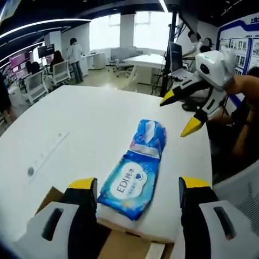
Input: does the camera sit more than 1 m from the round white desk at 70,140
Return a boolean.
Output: False
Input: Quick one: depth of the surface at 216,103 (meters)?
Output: ~0.17 m
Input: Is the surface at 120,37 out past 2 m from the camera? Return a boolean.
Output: True
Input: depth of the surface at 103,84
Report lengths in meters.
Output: ~3.03 m
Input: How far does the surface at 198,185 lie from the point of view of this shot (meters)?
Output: ~0.08 m
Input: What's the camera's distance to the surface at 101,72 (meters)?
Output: ~4.02 m
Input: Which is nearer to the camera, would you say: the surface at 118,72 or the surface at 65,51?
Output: The surface at 118,72
